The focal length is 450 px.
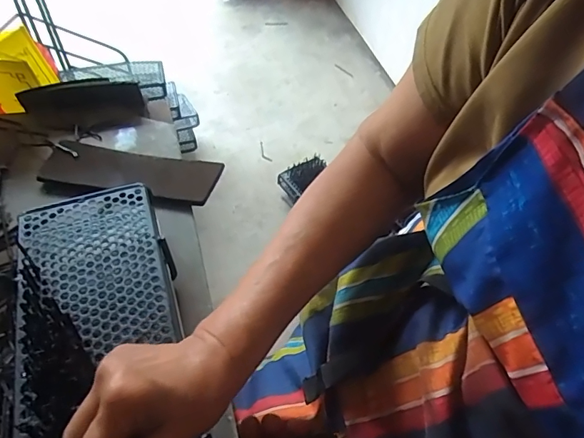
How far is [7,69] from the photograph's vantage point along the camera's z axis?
0.694 m

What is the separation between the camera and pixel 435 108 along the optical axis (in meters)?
0.305

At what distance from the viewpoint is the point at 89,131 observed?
2.390 feet

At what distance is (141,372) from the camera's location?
0.281 m

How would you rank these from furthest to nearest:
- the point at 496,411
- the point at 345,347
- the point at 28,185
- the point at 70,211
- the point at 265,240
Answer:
the point at 265,240
the point at 28,185
the point at 70,211
the point at 345,347
the point at 496,411

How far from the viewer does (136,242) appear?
0.491 meters

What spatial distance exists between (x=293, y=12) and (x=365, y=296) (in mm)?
1954

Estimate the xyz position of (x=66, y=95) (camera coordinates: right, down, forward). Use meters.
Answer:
(-0.375, -0.204, 0.747)

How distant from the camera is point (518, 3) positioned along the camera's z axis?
0.227 m

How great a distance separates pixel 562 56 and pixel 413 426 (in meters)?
0.261

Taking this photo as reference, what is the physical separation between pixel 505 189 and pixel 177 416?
23.6cm

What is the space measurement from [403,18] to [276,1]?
787mm

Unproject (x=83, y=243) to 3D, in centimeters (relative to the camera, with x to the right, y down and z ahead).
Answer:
(-22.8, 2.7, 49.2)

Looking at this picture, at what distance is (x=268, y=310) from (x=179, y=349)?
0.068m

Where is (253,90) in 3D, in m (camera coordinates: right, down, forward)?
(-0.139, -0.469, 1.638)

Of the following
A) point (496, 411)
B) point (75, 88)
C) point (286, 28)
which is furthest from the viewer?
point (286, 28)

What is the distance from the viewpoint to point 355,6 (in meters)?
1.697

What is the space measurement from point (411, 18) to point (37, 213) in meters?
1.415

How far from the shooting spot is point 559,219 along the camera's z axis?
0.690 feet

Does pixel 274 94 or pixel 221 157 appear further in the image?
pixel 274 94

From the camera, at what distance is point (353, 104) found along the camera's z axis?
1640 mm

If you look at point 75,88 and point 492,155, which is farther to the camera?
point 75,88

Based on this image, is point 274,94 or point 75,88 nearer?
point 75,88
